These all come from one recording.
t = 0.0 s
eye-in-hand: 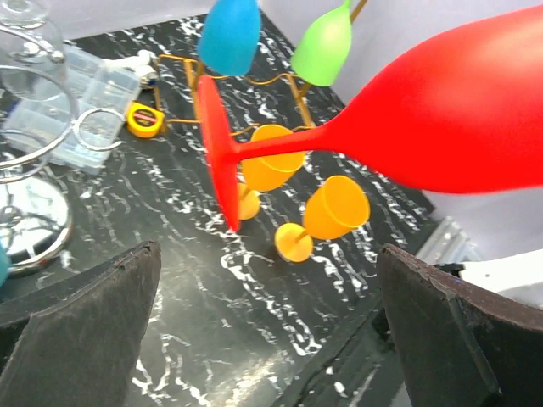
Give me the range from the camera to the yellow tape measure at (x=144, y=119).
63.2 cm from the camera.
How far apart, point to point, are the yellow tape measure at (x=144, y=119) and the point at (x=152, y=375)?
It's about 40.6 cm.
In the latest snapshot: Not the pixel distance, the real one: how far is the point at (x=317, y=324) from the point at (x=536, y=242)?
~53.3 cm
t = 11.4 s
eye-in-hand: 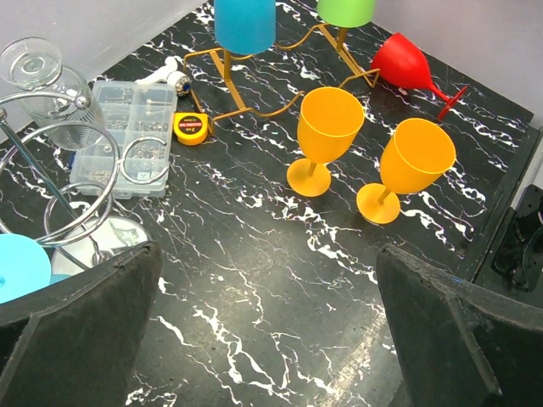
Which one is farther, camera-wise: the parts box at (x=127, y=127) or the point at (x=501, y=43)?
I'd go with the point at (x=501, y=43).
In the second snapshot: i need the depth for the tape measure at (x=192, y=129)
Looks like 61.7 cm.
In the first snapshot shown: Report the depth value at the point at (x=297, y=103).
85.1 cm.
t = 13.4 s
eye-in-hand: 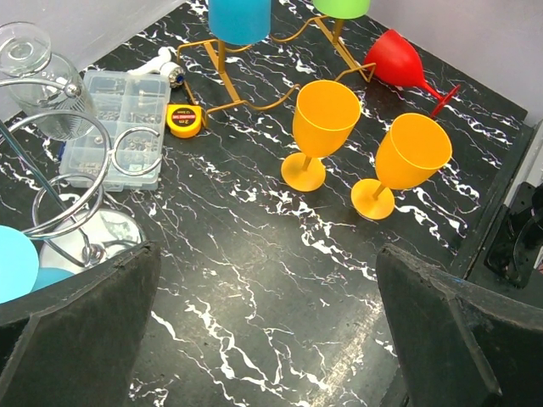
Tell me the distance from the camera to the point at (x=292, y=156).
It's about 61.7 cm away.
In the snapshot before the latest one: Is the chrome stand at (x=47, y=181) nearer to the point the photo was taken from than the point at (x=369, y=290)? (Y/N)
Y.
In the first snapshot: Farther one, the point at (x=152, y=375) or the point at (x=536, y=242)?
the point at (x=536, y=242)
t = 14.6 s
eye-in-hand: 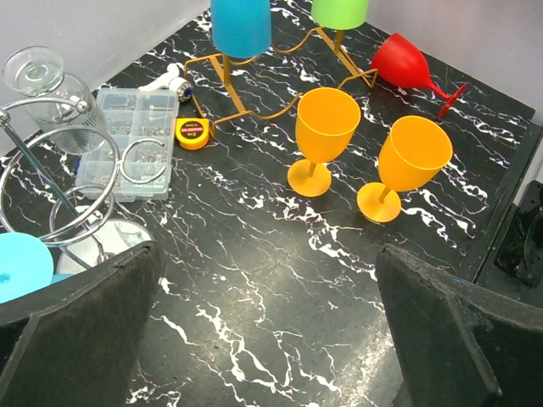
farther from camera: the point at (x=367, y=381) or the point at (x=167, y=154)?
Looks like the point at (x=167, y=154).
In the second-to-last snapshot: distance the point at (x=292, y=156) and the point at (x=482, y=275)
Around 36.0 cm.
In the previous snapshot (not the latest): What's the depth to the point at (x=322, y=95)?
The point at (x=322, y=95) sits about 49.4 cm away.
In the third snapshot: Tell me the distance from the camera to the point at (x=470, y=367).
Roughly 7.9 cm.
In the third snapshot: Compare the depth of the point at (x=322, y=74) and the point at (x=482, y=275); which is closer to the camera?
That would be the point at (x=482, y=275).
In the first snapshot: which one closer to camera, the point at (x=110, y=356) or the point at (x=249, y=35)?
the point at (x=110, y=356)
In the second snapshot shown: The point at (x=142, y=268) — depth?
13.1 cm, roughly.
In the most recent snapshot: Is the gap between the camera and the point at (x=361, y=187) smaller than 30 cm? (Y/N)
N.
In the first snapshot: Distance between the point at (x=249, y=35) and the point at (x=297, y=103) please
That's roughly 35.8 cm.
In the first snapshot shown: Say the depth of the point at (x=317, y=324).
It's 61.5 cm away.
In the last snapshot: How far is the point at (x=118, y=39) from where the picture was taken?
Around 67.7 cm.
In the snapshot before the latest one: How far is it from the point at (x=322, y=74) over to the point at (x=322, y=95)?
I get 25.4 cm.
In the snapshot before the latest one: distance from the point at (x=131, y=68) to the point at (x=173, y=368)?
I'd say 51.8 cm.
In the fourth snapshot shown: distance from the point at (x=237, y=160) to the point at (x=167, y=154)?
About 11.7 cm.
